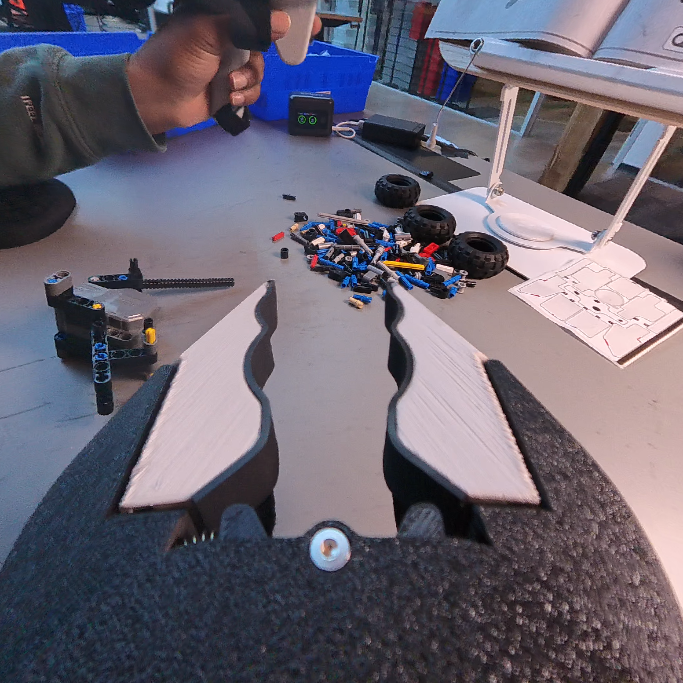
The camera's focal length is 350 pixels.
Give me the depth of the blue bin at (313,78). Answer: Close to 633 millimeters.
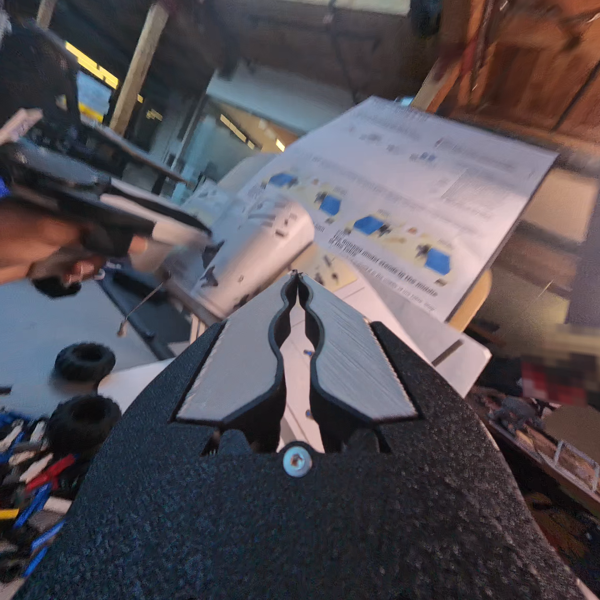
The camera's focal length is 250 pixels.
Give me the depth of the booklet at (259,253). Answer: Close to 259 millimeters.
